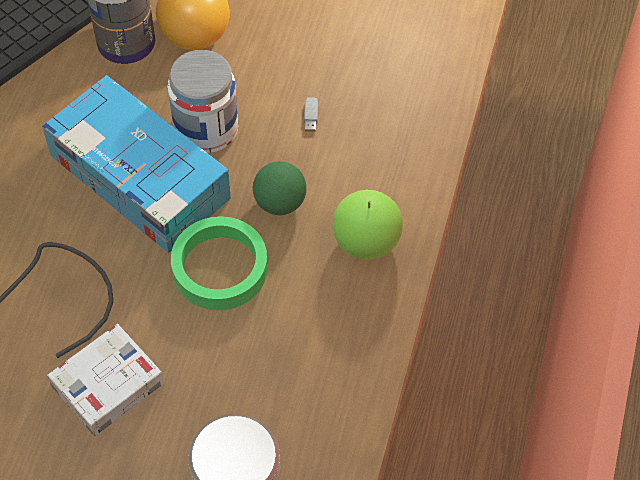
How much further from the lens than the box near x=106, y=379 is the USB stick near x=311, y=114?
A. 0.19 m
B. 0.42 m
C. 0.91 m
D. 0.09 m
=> A. 0.19 m
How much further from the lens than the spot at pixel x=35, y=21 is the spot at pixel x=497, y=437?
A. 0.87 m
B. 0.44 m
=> B. 0.44 m
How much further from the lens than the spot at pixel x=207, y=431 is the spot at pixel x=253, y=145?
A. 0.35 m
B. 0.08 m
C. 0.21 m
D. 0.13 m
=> C. 0.21 m
